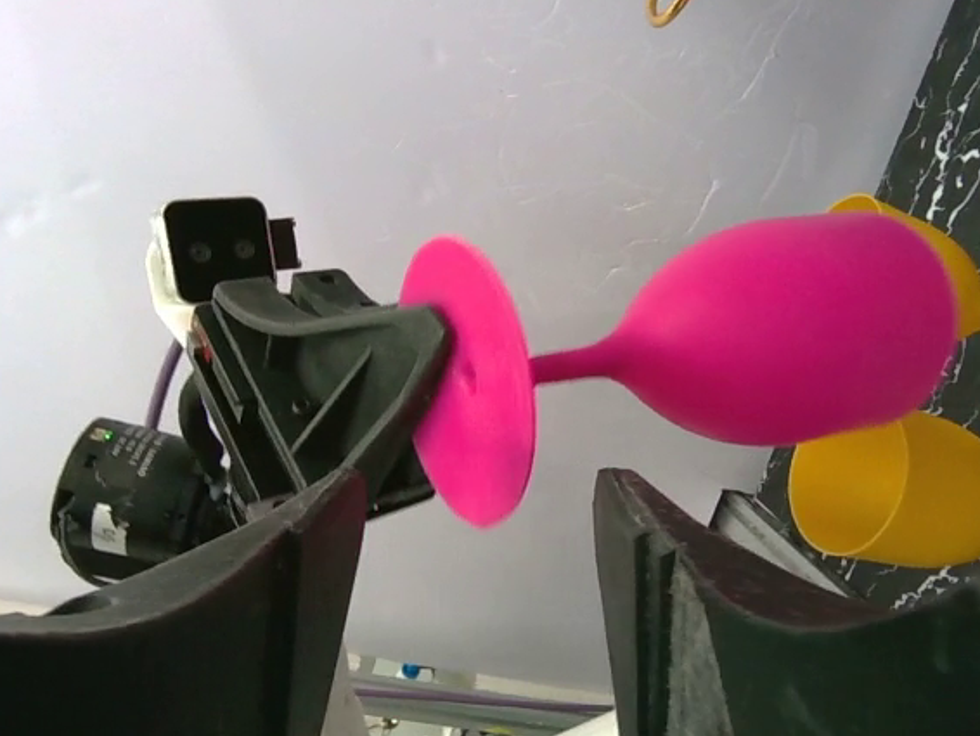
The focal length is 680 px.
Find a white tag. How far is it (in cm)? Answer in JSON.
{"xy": [108, 535], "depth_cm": 27.4}
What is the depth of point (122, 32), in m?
0.536
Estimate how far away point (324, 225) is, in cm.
59.8
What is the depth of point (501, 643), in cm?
74.6
